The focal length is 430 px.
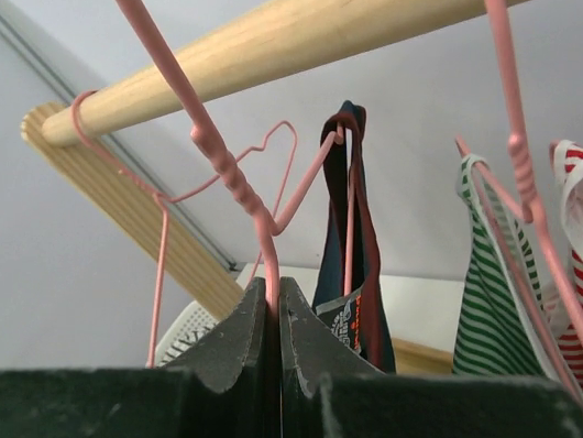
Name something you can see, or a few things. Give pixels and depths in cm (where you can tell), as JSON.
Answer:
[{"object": "hanger", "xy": [222, 164]}, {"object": "rail", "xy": [374, 21], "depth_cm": 12.9}]

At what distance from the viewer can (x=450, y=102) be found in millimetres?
486

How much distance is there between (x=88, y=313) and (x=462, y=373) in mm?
812

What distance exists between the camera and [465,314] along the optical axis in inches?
13.29

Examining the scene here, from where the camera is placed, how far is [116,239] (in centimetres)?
96.2

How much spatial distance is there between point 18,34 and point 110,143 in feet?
0.857

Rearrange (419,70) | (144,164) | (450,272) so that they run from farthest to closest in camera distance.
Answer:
(144,164) → (450,272) → (419,70)

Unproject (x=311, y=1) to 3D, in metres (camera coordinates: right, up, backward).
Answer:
(0.007, 0.071, -0.140)

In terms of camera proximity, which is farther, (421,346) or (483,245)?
(421,346)

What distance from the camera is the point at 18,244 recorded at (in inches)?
32.57

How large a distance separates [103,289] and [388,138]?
71.1 centimetres

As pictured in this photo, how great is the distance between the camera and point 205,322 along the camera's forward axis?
940mm

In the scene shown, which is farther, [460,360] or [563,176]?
[460,360]

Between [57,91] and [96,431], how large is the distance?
1.001m

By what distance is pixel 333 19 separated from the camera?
5.36 inches

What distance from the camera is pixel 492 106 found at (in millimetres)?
463

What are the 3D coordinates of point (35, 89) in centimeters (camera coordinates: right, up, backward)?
(-51.1, 25.8, -84.8)

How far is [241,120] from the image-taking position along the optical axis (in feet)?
2.286
